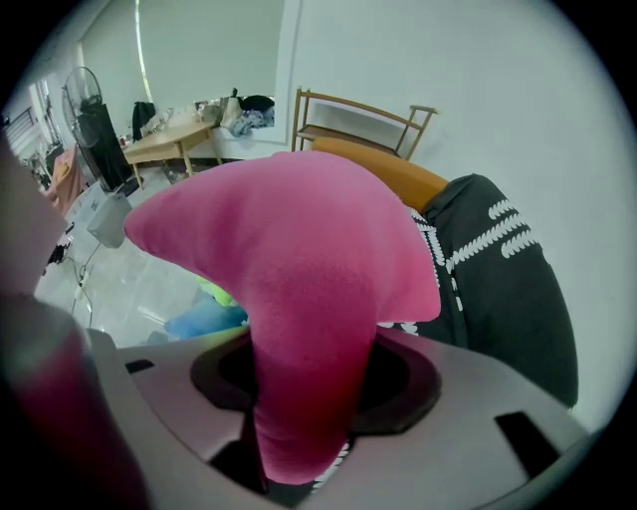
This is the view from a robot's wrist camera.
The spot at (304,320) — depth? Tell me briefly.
71 millimeters or so.

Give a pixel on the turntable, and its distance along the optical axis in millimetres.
The camera can't see the turntable from here.

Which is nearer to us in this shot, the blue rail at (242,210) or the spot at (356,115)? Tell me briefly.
I don't see any blue rail in this image.

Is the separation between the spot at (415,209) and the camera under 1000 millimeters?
Yes.

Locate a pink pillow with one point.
(300,300)

